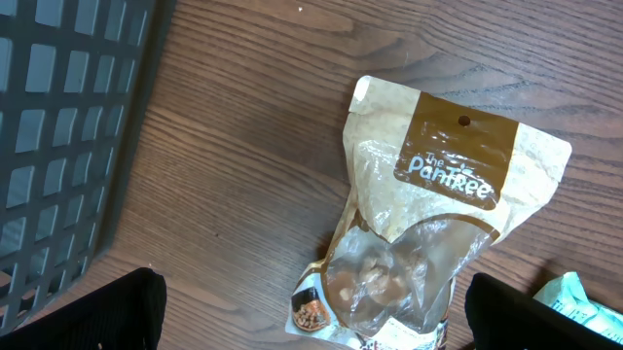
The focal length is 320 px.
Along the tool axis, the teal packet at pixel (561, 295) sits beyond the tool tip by 9.4 cm.
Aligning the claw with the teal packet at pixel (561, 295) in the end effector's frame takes 17.9 cm right and 10.4 cm down.
